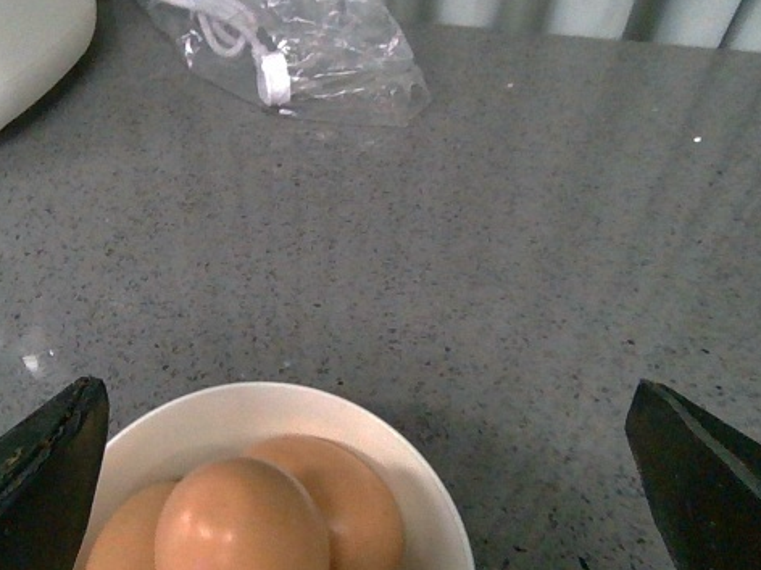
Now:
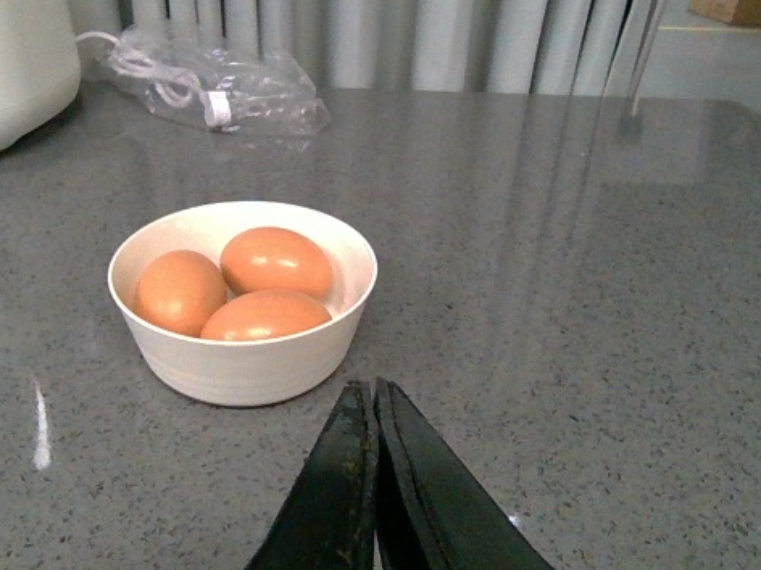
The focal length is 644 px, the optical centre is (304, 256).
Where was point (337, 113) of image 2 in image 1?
[440, 81]
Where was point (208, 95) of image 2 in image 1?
[262, 60]
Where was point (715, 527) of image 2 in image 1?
out of view
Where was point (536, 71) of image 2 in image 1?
[737, 17]
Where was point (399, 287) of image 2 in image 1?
[505, 501]
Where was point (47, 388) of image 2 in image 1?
out of view
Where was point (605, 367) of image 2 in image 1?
out of view
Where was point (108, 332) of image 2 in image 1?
hidden
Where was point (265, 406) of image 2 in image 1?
out of view
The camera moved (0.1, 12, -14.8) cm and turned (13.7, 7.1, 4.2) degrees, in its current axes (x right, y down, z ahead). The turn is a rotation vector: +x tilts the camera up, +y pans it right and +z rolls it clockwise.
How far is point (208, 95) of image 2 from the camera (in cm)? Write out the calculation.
Same point in image 1: (262, 60)
Lens distortion: small
With the camera's turn undone = (262, 60) rotated by (-13.7, -7.1, -4.2) degrees = (176, 224)
Parallax in y = 224 - 95 = 129 px
Pixels from centre = 224 - 256 = -32 px
Depth = (focal length * move down - pixels from centre * move ahead) / parallax = (644 * 12 - (-32) * (-14.8)) / 129 = (7728 - 473.6) / 129 = 7254.4 / 129 = 56.2 cm
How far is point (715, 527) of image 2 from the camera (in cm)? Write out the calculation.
Same point in image 1: out of view, so can't triangulate
Depth by eye ≈ 22.8 cm
